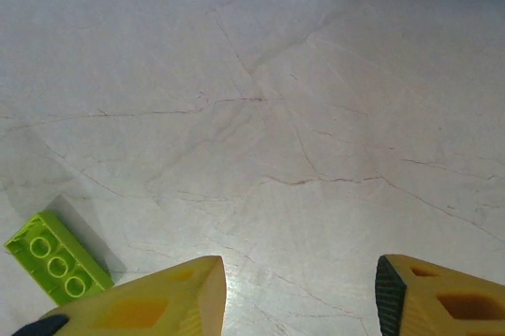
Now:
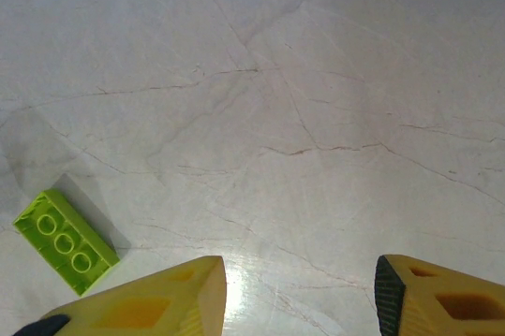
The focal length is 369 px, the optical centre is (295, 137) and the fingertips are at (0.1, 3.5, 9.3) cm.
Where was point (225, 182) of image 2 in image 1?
[225, 209]
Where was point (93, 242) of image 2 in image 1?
[87, 266]
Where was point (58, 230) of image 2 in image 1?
[52, 253]
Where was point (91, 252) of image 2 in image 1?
[85, 276]
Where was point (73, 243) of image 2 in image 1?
[67, 267]
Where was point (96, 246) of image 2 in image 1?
[90, 270]
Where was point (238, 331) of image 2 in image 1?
out of view
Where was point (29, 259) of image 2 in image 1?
[20, 282]
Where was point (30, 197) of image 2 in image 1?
[23, 218]
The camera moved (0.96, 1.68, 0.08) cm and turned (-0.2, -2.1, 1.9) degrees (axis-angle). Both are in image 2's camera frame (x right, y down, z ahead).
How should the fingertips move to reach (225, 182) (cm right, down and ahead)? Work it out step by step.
Match in image 1: (225, 209)
Lens distortion: small
With the camera's turn undone = (225, 209) rotated by (0.2, 2.1, -1.9) degrees = (241, 209)
Shift in y = 209 - 182 = 27 px
Pixels from centre = 209 - 137 = 72 px
Depth = (focal length · move down - pixels from centre · move ahead) / shift = (369 · 1.68 - 72 · 0.08) / 27 = (619.92 - 5.76) / 27 = 614.16 / 27 = 22.7 cm
Right of the camera = (x - centre x) · depth / focal length = (225 - 295) · 22.7 / 369 = -4.3 cm
Down from the camera = (y - centre y) · depth / focal length = (182 - 137) · 22.7 / 369 = 2.8 cm
From the fingertips = (right, down, depth) - fingertips = (-4.3, 2.8, 22.7) - (0.1, 3.5, 9.3) = (-4.4, -0.7, 13.4) cm
Between the fingers? no
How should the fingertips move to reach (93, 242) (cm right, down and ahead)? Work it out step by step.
Match in image 1: (87, 266)
Lens distortion: small
With the camera's turn undone = (87, 266) rotated by (0.2, 2.1, -1.9) degrees = (109, 269)
Shift in y = 269 - 242 = 27 px
Pixels from centre = 269 - 137 = 132 px
Depth = (focal length · move down - pixels from centre · move ahead) / shift = (369 · 1.68 - 132 · 0.08) / 27 = (619.92 - 10.56) / 27 = 609.36 / 27 = 22.6 cm
Right of the camera ≈ -12.5 cm
Down from the camera ≈ 6.6 cm
From the fingertips = (right, down, depth) - fingertips = (-12.5, 6.6, 22.6) - (0.1, 3.5, 9.3) = (-12.6, 3.1, 13.3) cm
Between the fingers? no
